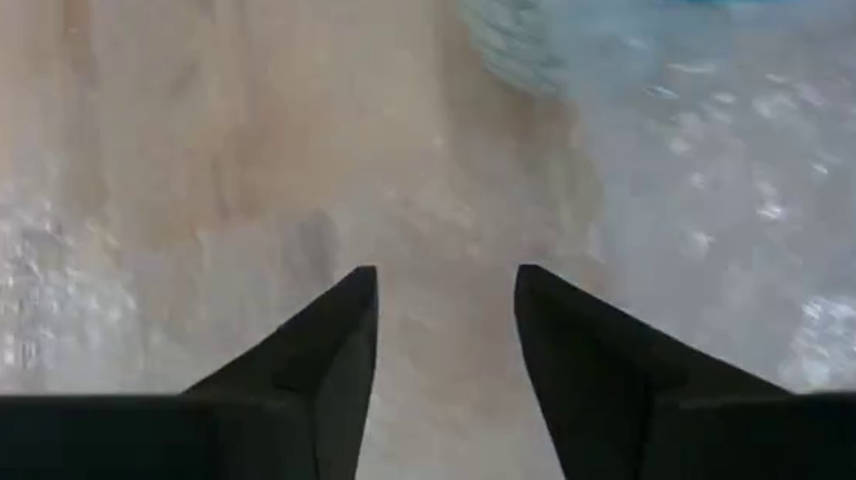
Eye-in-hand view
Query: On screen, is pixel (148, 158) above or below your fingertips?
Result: above
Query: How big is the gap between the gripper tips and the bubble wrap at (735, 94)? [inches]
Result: roughly 5.5 inches
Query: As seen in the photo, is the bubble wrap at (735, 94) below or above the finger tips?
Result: above
